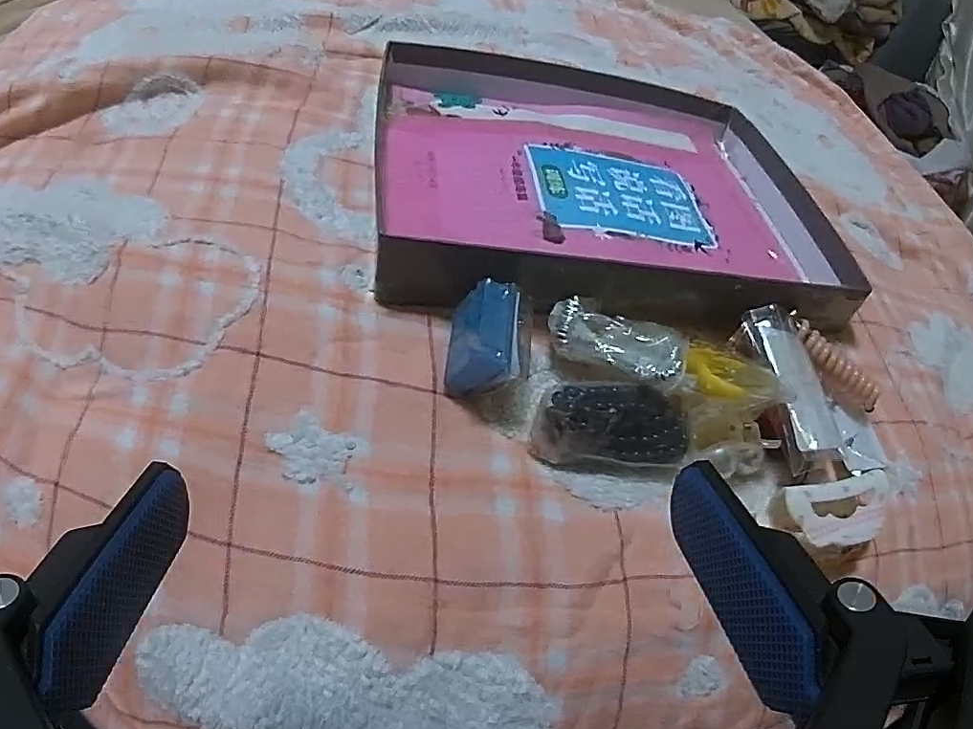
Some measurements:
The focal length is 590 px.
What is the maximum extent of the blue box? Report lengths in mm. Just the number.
49
